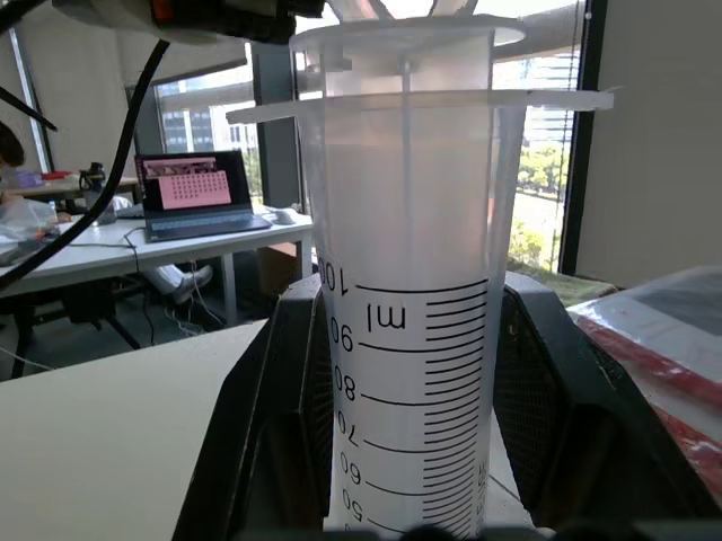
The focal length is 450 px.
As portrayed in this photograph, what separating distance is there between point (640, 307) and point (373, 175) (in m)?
0.400

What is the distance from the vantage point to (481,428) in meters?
0.085

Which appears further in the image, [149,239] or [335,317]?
[149,239]

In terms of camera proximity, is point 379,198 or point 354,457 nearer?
point 379,198

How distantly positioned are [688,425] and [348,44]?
32.9 centimetres

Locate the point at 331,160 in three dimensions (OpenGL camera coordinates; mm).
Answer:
(-4, 17, -68)

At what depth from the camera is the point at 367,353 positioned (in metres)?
0.075

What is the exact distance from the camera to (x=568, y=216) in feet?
2.981

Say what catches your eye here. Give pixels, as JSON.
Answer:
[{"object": "open laptop", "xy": [201, 194]}]

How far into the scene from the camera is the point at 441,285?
69 millimetres

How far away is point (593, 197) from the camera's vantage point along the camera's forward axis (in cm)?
86.7

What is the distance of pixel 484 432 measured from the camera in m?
0.086

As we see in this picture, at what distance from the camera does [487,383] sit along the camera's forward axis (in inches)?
3.17

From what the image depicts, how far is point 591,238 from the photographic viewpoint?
0.880m

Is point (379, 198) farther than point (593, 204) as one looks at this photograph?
No

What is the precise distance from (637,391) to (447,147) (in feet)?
0.143

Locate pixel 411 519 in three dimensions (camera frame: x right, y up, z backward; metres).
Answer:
(0.011, -0.049, -0.087)

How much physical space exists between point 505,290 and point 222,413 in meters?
0.053
